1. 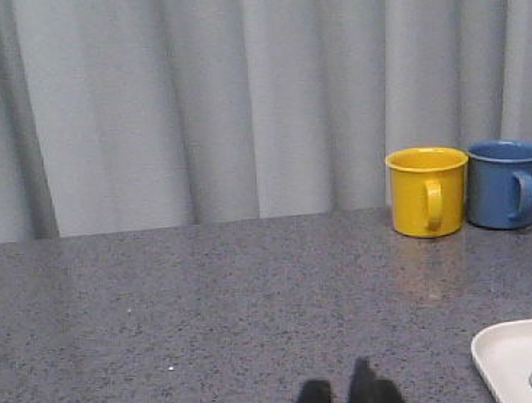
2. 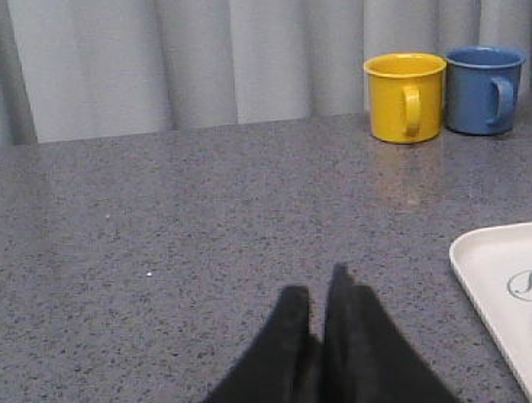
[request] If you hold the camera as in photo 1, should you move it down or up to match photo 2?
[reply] down
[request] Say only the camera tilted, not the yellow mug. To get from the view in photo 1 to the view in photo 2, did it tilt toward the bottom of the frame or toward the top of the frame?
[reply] toward the bottom of the frame
